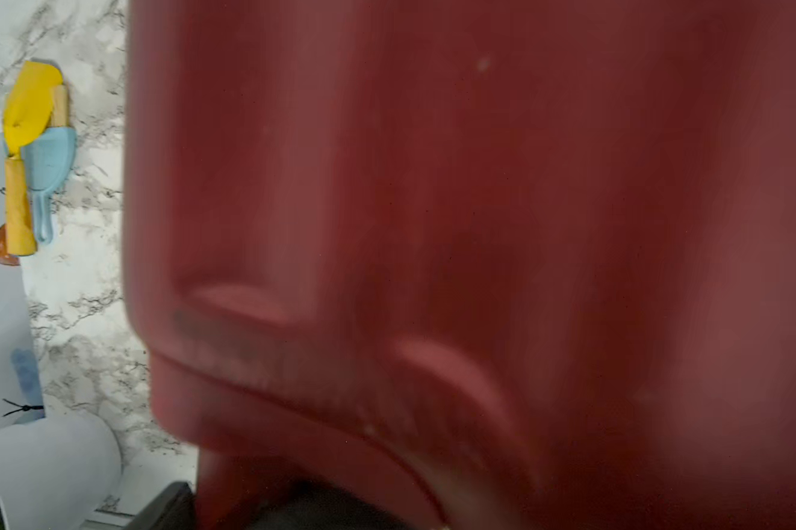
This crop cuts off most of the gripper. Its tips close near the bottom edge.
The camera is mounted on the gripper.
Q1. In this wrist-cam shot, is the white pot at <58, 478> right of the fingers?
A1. nope

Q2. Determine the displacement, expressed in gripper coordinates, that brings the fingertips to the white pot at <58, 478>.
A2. 27.9 cm left; 23.7 cm down; 19.2 cm forward

